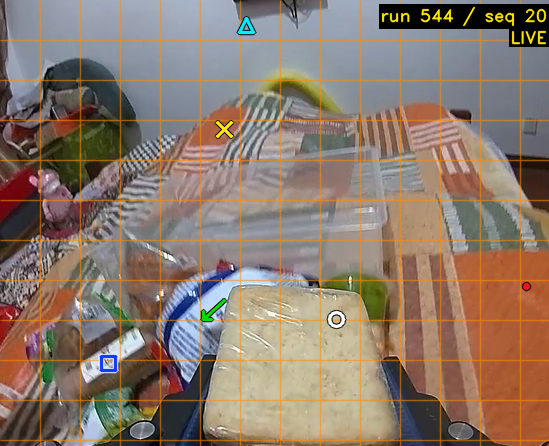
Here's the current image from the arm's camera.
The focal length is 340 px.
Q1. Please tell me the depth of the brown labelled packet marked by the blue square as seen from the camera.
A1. 22.1 centimetres

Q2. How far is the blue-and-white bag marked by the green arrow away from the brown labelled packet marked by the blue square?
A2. 10.7 centimetres

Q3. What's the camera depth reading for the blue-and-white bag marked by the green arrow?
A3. 18.1 centimetres

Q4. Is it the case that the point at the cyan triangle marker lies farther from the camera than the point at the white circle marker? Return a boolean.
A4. true

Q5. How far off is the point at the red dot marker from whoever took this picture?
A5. 21.4 centimetres

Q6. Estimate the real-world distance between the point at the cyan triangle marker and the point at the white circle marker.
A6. 166.5 centimetres

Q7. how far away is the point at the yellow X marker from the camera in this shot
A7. 86.0 centimetres

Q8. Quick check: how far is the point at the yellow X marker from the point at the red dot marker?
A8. 77.7 centimetres

